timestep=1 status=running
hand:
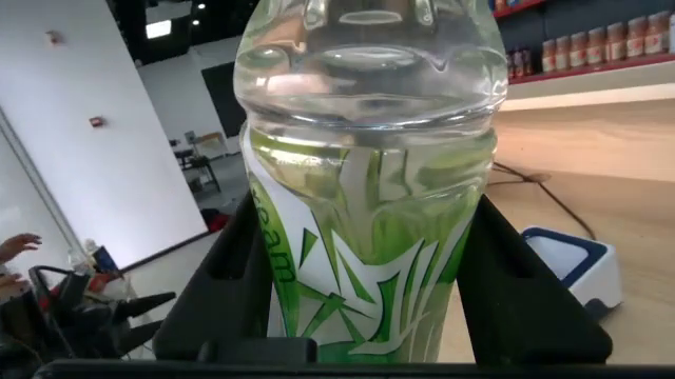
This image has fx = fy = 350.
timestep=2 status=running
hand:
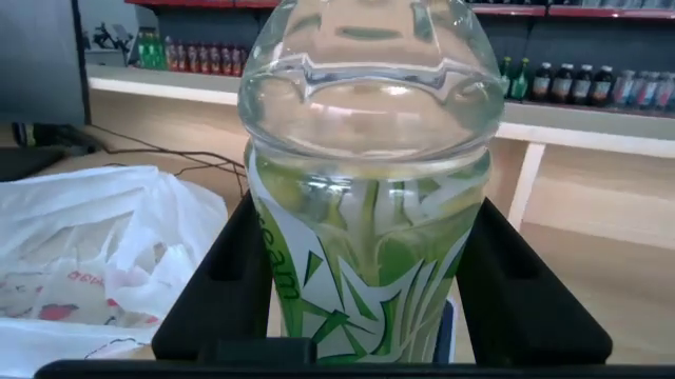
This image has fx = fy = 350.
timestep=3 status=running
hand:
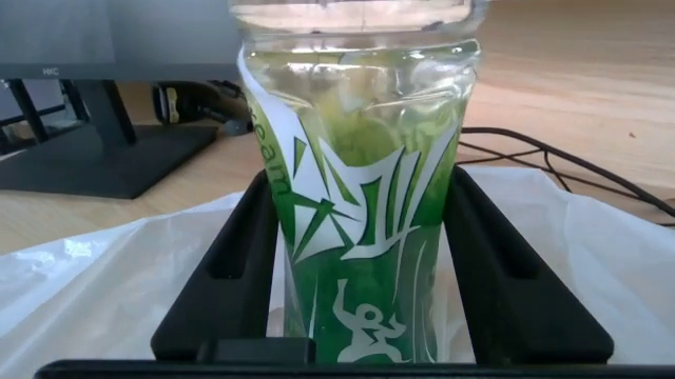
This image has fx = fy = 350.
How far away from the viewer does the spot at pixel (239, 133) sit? approximately 47 centimetres
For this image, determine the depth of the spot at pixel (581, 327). approximately 7 centimetres
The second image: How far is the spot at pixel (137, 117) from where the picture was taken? approximately 71 centimetres
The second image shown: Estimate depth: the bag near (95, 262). approximately 41 centimetres
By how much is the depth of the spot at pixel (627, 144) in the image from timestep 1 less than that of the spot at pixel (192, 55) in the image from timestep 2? 131 centimetres
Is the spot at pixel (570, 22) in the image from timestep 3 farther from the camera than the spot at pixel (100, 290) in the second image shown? no
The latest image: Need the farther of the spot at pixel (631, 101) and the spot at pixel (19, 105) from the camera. the spot at pixel (19, 105)
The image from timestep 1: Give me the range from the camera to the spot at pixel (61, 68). approximately 301 centimetres
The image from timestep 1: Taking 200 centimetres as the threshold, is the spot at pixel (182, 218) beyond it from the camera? yes
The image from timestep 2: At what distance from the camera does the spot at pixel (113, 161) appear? approximately 71 centimetres
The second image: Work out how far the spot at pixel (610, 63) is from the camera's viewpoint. approximately 171 centimetres
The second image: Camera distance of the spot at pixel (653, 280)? approximately 42 centimetres
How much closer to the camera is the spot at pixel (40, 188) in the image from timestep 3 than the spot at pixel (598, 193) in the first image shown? 18 centimetres
